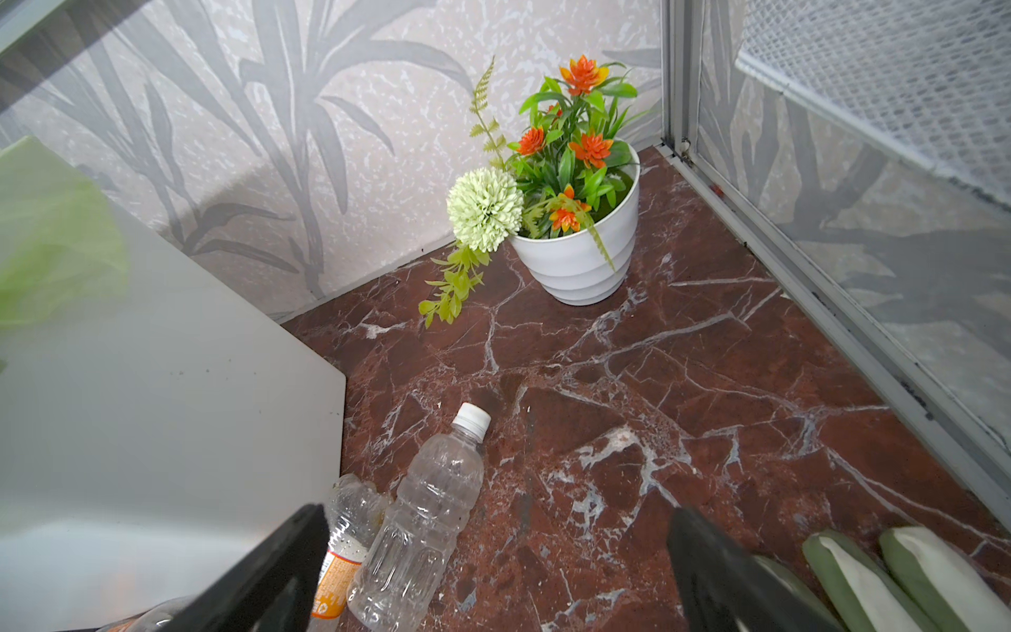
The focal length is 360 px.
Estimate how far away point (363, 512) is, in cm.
30.1
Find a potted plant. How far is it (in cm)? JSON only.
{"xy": [553, 198], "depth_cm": 26.9}
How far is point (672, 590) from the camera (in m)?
0.24
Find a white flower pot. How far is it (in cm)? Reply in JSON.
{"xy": [566, 262], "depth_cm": 30.6}
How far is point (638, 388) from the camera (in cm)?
31.5
